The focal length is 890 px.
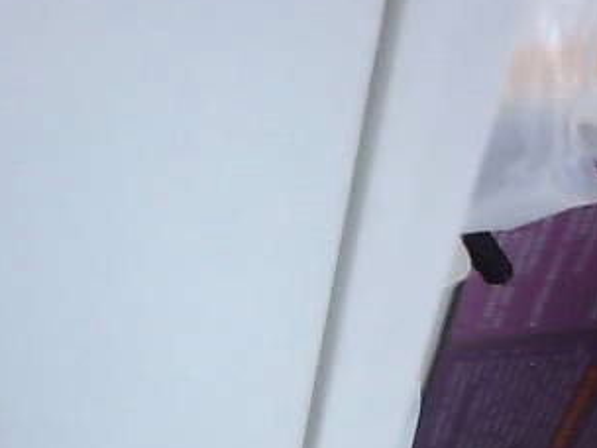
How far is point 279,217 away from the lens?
0.136 m

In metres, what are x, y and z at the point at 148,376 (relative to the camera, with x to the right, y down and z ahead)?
(-0.025, 0.025, 0.144)

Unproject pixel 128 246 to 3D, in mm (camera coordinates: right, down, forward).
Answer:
(-25, 3, 130)

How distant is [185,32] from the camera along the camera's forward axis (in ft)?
0.385

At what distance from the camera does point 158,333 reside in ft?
0.460

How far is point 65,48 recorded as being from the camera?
113 millimetres

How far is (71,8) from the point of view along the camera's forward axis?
0.111m

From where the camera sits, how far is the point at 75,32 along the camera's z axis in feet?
0.370

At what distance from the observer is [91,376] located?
5.53 inches

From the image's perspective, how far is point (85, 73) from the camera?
0.116 meters

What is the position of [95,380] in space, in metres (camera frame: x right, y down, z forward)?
(-0.033, 0.025, 0.141)

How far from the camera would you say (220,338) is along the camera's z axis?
144 millimetres
